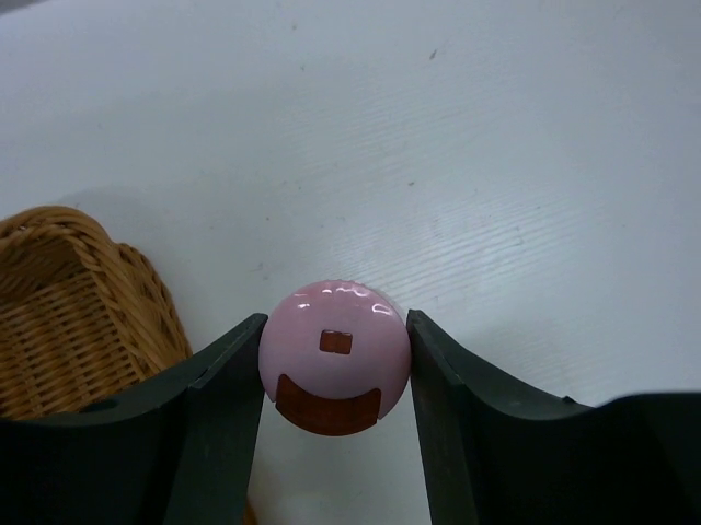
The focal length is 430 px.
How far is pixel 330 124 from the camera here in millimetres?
277

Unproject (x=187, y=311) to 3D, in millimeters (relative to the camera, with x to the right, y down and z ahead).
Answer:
(-99, 27, 260)

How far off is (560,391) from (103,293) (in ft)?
0.80

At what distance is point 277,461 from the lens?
0.24m

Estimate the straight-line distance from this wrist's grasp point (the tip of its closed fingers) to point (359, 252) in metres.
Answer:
0.12

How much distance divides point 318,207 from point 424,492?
175 mm

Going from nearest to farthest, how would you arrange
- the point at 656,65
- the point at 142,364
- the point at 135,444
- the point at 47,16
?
the point at 135,444 → the point at 142,364 → the point at 656,65 → the point at 47,16

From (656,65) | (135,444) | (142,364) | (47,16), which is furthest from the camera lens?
(47,16)

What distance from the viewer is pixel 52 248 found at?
235 mm

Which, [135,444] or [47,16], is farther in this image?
[47,16]

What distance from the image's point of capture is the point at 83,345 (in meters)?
0.25

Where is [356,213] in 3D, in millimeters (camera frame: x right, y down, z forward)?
(3, -32, 265)

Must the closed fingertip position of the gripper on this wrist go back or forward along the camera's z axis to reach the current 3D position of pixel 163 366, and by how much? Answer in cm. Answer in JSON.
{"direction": "forward", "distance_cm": 4.7}

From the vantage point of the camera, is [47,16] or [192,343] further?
[47,16]

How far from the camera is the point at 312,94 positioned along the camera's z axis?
0.28m

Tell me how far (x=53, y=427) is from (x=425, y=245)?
0.23 meters

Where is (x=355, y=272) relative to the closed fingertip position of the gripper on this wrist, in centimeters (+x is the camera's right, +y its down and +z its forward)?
(0.7, -1.5, 10.9)

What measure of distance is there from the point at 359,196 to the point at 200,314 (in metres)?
0.12

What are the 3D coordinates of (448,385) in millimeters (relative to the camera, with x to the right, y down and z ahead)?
(18, 23, 83)

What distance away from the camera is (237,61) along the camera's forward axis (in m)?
0.29

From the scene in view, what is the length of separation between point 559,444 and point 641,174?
0.28 m

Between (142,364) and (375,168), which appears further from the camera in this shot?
(375,168)

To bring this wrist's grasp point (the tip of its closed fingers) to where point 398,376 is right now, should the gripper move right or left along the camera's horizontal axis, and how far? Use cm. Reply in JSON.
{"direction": "right", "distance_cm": 1.8}

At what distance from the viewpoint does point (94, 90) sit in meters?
0.29

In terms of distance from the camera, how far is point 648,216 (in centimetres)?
25.6

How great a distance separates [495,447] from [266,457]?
219mm

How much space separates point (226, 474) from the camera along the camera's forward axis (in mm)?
94
